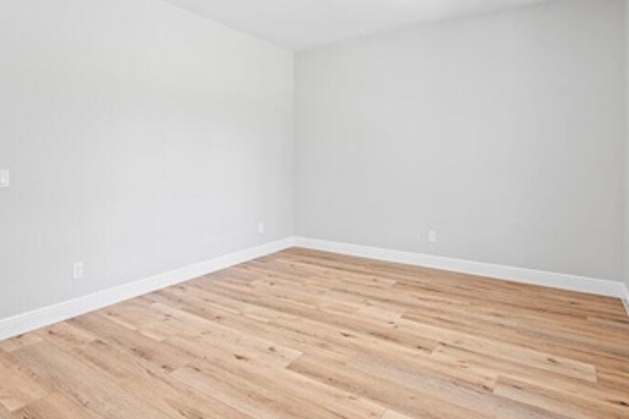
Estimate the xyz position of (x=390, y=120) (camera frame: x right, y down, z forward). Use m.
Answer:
(0.84, -1.07, 4.81)

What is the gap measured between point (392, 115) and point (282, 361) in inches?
125

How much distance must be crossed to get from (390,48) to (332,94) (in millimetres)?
895

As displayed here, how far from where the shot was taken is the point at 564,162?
399cm

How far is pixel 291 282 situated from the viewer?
412 cm

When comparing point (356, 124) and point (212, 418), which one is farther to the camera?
point (356, 124)

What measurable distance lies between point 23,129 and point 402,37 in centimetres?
385

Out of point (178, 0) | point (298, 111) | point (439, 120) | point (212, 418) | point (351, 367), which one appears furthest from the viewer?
point (298, 111)

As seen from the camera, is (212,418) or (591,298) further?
(591,298)

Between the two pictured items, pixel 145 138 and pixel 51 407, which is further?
pixel 145 138

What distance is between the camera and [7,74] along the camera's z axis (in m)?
2.50

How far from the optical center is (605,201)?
12.7ft

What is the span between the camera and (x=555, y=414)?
7.23 ft

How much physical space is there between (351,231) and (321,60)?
7.23 feet

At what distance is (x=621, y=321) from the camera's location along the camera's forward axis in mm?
3369

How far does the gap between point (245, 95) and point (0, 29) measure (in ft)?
8.45

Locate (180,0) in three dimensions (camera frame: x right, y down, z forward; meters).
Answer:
(-1.25, -1.95, 3.50)

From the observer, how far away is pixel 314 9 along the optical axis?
3.88 meters

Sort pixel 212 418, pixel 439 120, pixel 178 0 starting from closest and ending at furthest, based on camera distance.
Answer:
1. pixel 212 418
2. pixel 178 0
3. pixel 439 120

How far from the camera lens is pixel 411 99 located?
4652 mm

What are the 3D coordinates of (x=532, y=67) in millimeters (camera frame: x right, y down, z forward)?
(2034, -1382, 4000)

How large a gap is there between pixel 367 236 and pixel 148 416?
347 centimetres

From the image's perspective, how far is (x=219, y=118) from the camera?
4326mm
